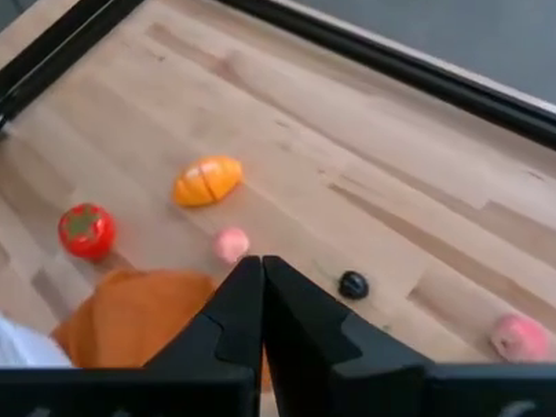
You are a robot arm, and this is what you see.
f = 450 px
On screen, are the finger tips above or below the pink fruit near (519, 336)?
Above.
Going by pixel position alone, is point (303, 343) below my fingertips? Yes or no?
Yes.
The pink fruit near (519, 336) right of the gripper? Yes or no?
Yes.
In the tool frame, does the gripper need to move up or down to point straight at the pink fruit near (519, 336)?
Down.
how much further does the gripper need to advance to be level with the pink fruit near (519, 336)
About 17.3 cm.
